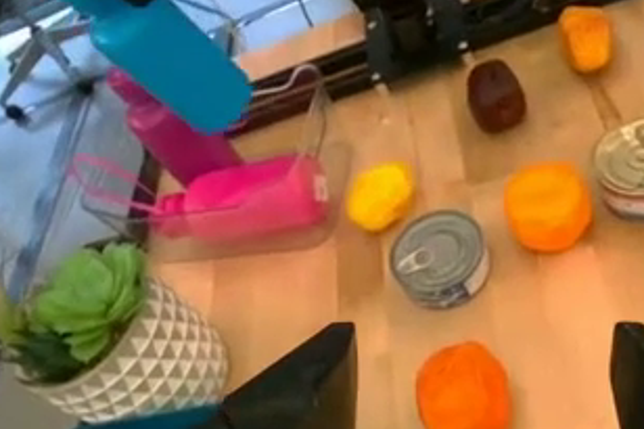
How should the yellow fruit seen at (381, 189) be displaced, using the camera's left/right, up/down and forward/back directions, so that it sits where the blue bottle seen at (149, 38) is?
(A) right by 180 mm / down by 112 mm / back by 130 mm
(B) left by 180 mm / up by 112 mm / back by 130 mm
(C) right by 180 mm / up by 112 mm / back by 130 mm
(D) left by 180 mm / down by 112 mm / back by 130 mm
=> (B)
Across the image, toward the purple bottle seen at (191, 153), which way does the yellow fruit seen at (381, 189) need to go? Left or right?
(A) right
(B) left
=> (B)
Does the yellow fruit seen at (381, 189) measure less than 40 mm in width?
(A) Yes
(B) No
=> (B)
